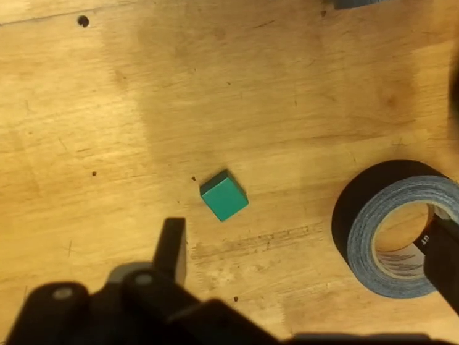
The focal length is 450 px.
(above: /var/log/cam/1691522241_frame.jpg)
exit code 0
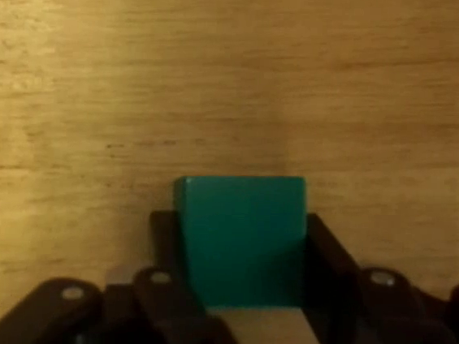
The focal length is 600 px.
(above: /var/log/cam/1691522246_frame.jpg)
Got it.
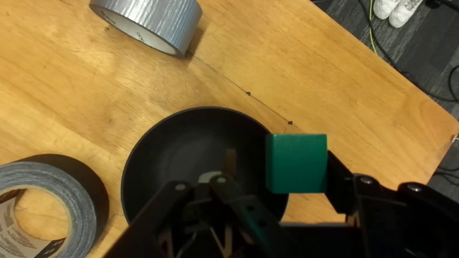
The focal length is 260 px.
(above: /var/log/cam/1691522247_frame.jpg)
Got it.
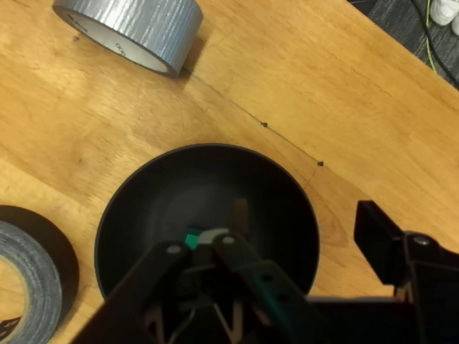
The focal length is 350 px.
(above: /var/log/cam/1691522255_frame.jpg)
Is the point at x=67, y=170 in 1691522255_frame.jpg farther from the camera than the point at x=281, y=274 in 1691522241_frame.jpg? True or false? False.
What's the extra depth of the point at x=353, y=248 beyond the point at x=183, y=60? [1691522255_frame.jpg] 8.5cm.
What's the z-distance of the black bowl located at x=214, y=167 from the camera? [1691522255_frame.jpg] 30.5cm.
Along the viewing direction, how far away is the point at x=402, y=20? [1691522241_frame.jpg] 40.2cm.
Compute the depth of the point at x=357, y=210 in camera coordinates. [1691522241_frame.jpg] 41.2cm.
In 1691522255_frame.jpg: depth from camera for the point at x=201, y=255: 12.3cm.
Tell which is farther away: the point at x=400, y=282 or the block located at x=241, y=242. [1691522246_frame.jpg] The block located at x=241, y=242.
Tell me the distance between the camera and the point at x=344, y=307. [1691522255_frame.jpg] 9.2cm.
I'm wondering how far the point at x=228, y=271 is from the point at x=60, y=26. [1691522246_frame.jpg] 8.7cm.
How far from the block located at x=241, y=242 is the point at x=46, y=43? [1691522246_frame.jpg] 8.2cm.
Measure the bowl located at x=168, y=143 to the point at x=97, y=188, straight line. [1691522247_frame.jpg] 9.3cm.
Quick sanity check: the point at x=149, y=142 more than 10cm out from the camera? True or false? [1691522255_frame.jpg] True.
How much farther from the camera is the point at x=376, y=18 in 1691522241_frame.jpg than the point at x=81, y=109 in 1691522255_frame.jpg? 8.7cm.
